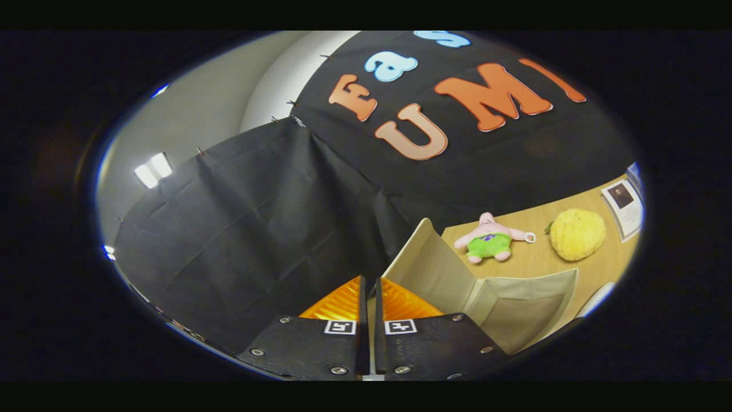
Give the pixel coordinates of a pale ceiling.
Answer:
[200,114]

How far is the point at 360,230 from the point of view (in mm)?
1008

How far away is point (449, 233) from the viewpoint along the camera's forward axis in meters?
0.768

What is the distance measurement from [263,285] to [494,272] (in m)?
0.867

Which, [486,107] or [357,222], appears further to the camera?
[357,222]

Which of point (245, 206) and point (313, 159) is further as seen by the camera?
point (313, 159)

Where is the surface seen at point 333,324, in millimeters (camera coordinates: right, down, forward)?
(-18, 59, 71)

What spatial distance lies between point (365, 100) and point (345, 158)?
403 mm

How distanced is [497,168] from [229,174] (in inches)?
46.45

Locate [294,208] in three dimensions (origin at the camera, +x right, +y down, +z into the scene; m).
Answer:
(-0.357, -0.027, 0.820)

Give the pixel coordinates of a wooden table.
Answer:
(543, 261)

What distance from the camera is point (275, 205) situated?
78.6cm

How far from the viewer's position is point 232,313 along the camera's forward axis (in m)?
0.528

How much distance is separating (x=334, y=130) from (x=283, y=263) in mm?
808

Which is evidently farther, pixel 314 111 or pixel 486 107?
pixel 314 111

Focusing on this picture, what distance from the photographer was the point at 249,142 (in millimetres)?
735

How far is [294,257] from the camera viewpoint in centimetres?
77.8

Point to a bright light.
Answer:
[153,170]

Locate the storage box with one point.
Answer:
(514, 312)

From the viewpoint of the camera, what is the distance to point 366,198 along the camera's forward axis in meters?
1.032

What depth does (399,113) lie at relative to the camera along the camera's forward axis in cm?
68.0

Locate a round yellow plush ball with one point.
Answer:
[576,233]
